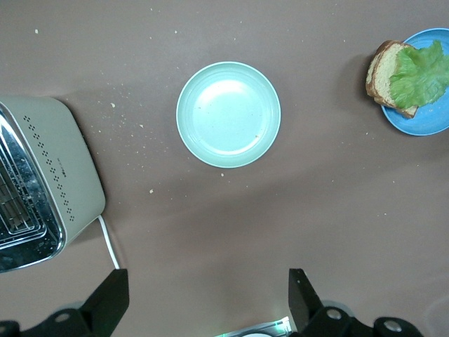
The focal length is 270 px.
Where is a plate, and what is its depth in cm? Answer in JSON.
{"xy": [228, 109], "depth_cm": 52.9}
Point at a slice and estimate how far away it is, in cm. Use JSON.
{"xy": [382, 67], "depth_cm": 47.9}
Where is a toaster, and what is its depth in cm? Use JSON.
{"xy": [52, 196], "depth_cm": 38.5}
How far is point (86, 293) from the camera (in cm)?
61.1
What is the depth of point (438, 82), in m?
0.493
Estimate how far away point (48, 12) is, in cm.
47.8
